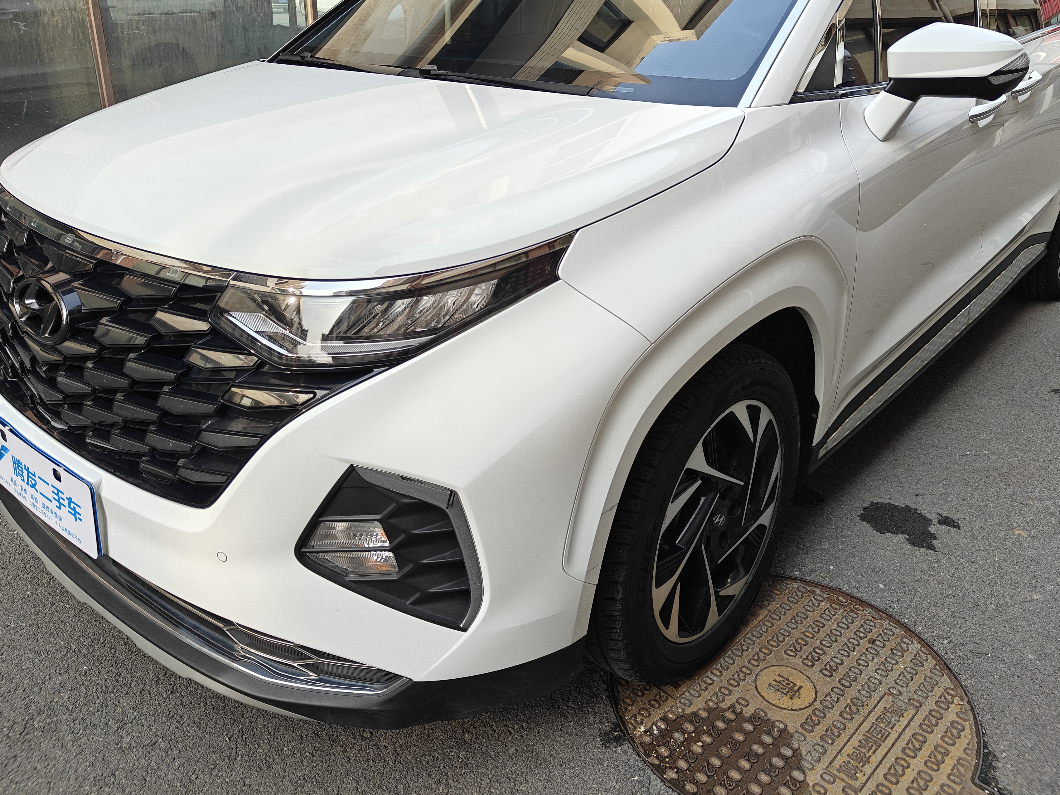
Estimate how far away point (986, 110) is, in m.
2.370
